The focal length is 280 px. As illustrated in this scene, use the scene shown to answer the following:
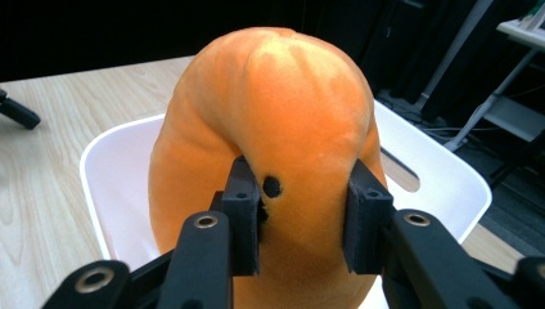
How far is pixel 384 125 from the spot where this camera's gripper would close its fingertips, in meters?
0.197

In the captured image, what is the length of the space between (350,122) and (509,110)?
6.071 ft

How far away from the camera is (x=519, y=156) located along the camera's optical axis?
117.9cm

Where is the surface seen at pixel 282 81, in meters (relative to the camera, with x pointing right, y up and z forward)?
(0.003, 0.019, 0.075)

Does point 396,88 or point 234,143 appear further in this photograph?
point 396,88

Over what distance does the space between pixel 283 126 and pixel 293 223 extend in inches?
1.07

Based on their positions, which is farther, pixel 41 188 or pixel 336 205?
pixel 41 188

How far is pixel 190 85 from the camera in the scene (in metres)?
0.093

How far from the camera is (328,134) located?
0.076 m

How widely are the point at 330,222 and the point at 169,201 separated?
63mm

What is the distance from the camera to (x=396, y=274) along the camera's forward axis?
0.067 metres

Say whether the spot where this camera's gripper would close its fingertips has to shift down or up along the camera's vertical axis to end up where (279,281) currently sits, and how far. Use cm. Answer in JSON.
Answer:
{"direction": "down", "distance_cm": 3.2}

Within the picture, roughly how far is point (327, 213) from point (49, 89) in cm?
50.8

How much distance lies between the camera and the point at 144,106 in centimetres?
43.9

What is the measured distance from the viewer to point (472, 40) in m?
1.551

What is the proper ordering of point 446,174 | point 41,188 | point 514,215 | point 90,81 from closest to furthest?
point 446,174 < point 41,188 < point 90,81 < point 514,215

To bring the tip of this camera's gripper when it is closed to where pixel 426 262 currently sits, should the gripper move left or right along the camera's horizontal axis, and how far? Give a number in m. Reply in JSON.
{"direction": "right", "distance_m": 0.021}

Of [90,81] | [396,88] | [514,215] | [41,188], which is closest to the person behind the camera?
[41,188]

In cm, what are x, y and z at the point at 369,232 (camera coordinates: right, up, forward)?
(2.5, -2.0, 7.2)

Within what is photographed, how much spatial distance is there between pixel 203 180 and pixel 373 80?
1705mm

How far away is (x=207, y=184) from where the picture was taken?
97mm

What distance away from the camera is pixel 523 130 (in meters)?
1.427

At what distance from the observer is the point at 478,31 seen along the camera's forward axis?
1518 millimetres

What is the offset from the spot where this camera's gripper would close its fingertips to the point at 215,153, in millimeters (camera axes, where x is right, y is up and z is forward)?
(-28, 7, -18)

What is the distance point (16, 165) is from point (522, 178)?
2.159 metres

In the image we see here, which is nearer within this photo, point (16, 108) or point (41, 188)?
point (41, 188)

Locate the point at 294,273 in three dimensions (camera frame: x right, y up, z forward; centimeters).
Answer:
(0.7, -3.6, 8.4)
